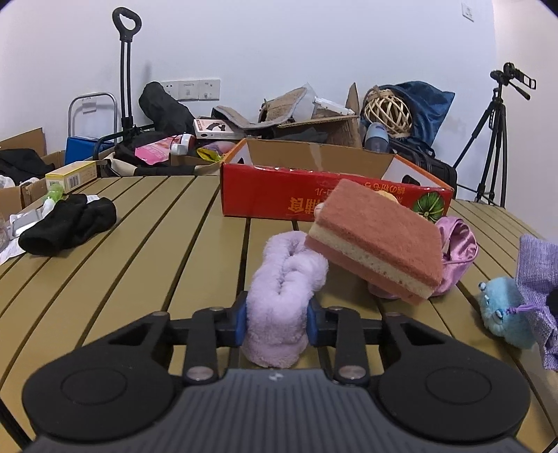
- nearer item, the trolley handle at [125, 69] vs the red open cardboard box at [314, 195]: red open cardboard box
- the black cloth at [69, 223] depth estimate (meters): 0.238
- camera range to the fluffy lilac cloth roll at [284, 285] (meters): 0.143
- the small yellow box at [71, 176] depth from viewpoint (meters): 0.402
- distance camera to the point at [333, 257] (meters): 0.179
